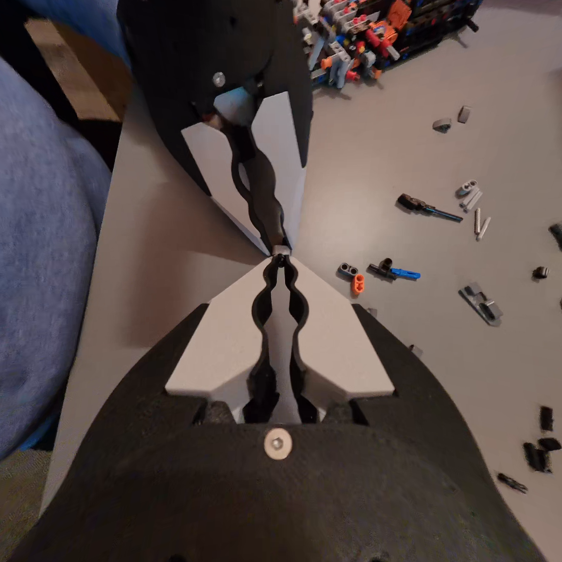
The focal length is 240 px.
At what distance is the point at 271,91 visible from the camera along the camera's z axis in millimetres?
130

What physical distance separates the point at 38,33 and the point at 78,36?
4.791 feet

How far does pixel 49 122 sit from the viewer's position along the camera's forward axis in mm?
193

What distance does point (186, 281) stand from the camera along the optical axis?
0.644 feet

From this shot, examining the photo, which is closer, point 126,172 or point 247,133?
point 247,133

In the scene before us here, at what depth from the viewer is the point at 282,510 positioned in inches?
1.61

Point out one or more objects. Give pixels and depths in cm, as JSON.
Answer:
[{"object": "partly built model", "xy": [380, 36], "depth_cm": 23.1}]

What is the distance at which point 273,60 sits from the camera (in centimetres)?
12.3

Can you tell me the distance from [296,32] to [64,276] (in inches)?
8.47

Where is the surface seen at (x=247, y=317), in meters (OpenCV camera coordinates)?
(-0.012, 0.013, 0.087)

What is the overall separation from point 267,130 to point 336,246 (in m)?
0.105

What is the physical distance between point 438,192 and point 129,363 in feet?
0.990

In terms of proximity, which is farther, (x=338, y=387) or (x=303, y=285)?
(x=303, y=285)

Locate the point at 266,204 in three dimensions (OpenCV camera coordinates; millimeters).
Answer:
(-13, -69, 214)

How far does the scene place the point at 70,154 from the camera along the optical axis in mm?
208

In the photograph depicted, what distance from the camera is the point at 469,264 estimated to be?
0.663ft

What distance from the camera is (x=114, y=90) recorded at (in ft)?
1.913
